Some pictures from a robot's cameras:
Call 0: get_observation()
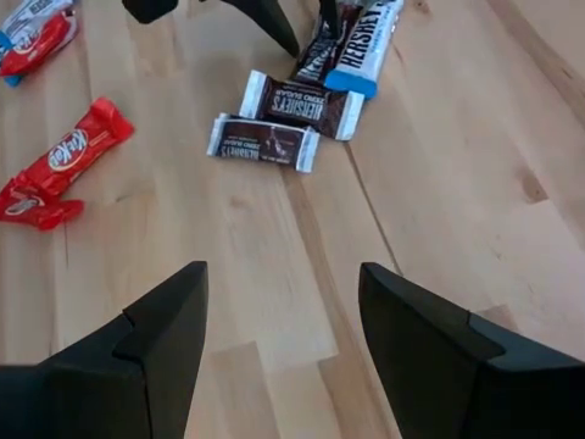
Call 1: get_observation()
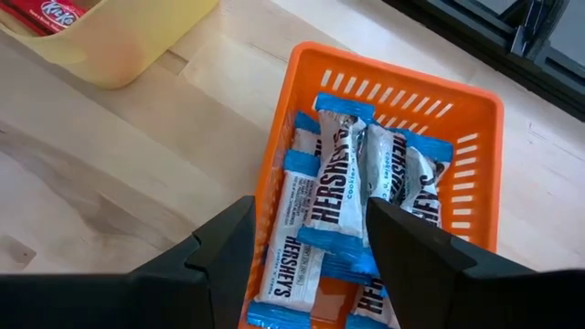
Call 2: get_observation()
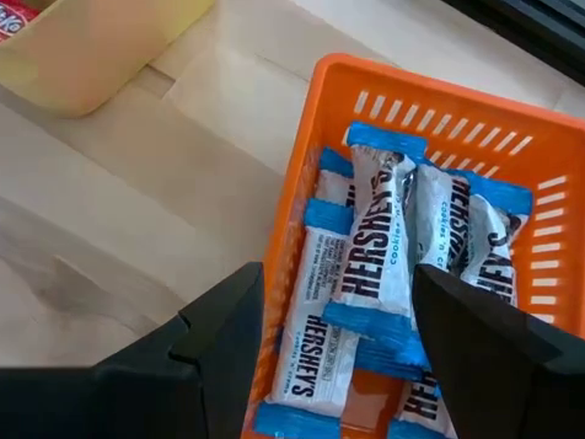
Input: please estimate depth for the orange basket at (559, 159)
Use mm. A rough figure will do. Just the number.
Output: 157
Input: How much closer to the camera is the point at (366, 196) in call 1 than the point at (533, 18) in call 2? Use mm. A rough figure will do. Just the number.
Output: 50
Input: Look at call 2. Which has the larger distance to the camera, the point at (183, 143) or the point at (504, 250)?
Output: point at (183, 143)
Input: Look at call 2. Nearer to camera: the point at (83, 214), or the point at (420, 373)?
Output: point at (420, 373)
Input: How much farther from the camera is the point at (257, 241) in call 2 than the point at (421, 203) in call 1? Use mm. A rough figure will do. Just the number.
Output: 36
